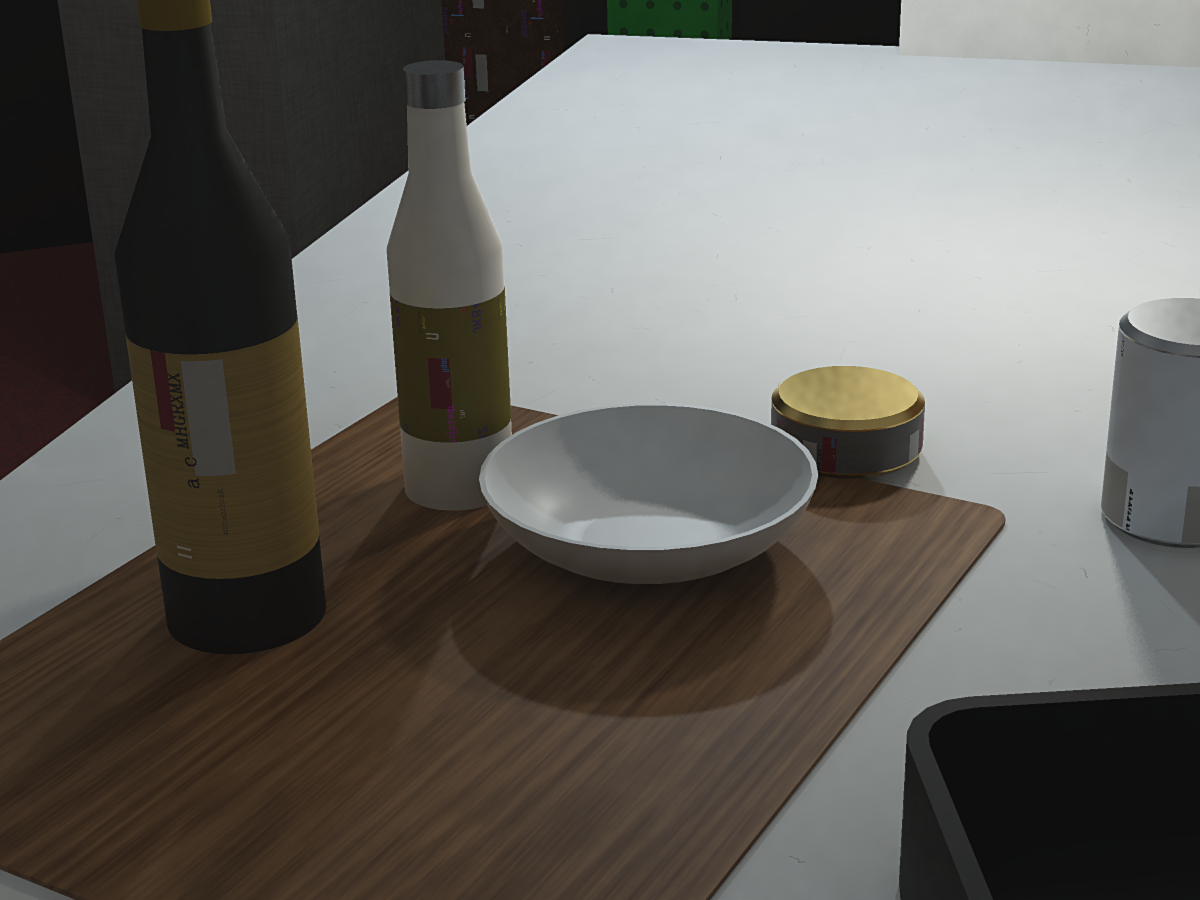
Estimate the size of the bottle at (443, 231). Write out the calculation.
Physical size: about 23.5 cm
Edge pixels: (431, 61), (463, 509)
Apparent size = sqrt((463 - 431)^2 + (509 - 61)^2) = 449 px
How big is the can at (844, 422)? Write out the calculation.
Physical size: about 8.3 cm
Edge pixels: (771, 422), (923, 422)
Apparent size = 923 - 771 = 152 px
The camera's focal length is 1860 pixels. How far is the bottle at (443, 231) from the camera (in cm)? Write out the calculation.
Depth = focal length * physical size / apparent size = 1860 * 23.5 / 449 = 97.3 cm
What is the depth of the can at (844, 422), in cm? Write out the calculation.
Depth = focal length * physical size / apparent size = 1860 * 8.3 / 152 = 101.6 cm
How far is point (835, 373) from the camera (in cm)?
105.8
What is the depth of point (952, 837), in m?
0.62
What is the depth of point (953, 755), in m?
0.69
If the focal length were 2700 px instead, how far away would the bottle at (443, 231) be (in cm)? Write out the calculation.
Depth = focal length * physical size / apparent size = 2700 * 23.5 / 449 = 141.3 cm
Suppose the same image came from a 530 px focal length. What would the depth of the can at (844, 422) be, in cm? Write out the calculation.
Depth = focal length * physical size / apparent size = 530 * 8.3 / 152 = 28.9 cm
